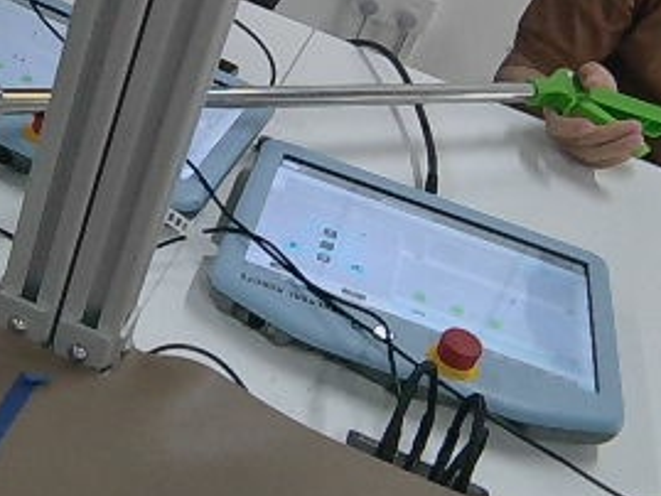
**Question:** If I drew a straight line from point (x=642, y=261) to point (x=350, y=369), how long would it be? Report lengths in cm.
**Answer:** They're about 37.5 centimeters apart.

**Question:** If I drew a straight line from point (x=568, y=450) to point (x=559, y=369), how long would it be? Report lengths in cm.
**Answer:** They're about 5.6 centimeters apart.

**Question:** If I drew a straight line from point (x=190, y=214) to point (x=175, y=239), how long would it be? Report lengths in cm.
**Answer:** They're about 2.5 centimeters apart.

